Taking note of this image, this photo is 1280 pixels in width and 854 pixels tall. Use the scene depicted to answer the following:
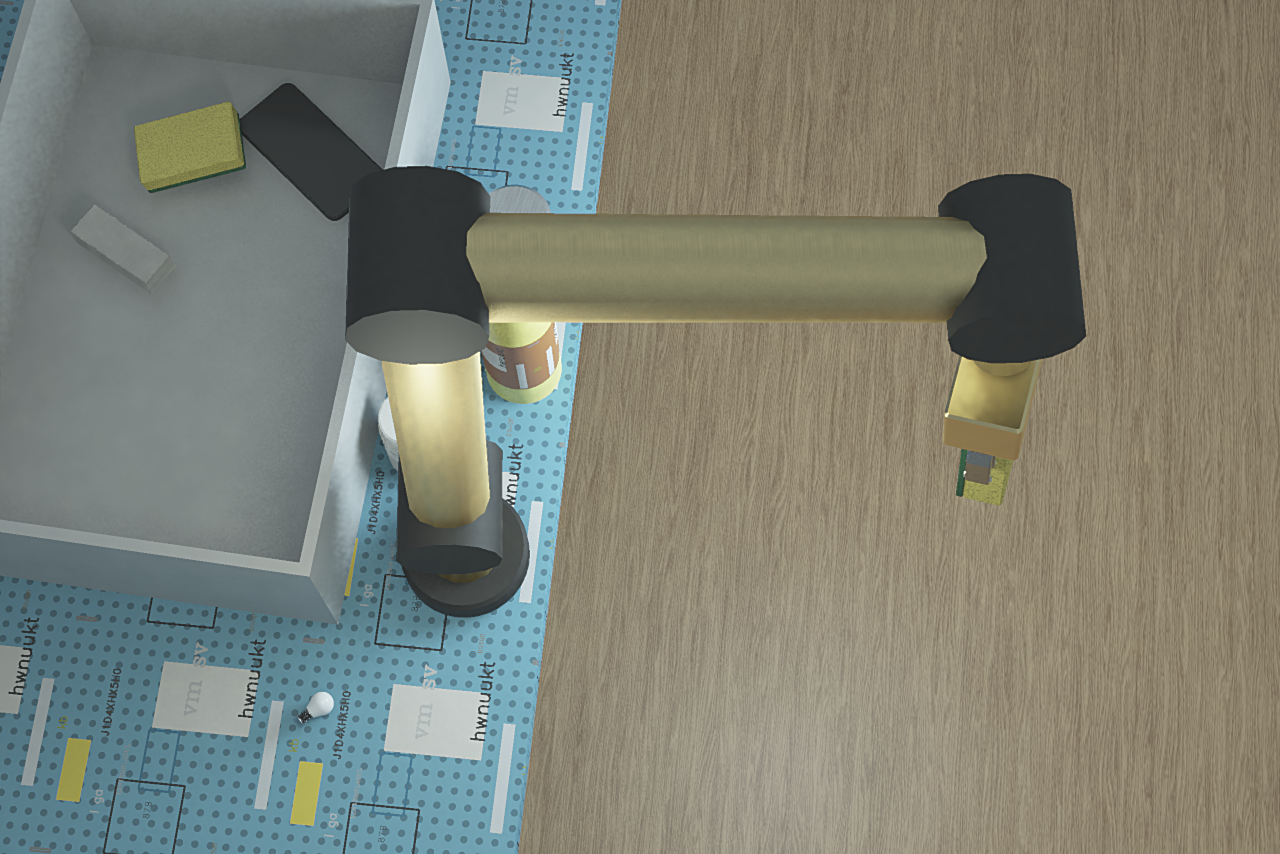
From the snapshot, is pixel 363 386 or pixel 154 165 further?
pixel 154 165

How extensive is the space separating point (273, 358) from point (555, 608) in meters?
0.94

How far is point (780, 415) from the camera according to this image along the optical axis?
3.01 metres

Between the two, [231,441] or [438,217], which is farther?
[231,441]

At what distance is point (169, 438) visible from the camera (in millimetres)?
2048

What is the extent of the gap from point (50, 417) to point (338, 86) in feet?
1.51

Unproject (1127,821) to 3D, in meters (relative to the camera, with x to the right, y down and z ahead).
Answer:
(0.666, 0.539, 2.805)

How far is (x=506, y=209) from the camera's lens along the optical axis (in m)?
2.01

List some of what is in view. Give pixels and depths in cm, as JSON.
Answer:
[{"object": "bulb", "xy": [317, 707], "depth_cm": 193.5}, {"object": "phone", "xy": [307, 149], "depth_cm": 214.8}]

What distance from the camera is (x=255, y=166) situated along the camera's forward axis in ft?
7.06

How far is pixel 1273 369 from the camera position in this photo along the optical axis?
3028 millimetres

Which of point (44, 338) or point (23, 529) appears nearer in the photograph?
point (23, 529)

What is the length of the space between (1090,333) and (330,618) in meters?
1.49

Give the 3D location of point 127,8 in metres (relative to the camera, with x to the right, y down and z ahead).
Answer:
(-0.529, -0.432, 2.118)

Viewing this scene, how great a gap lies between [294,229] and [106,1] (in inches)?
11.88

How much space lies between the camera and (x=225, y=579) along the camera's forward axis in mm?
1881

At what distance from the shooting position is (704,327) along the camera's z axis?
306.3 centimetres

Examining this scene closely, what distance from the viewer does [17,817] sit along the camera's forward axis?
1.92 meters
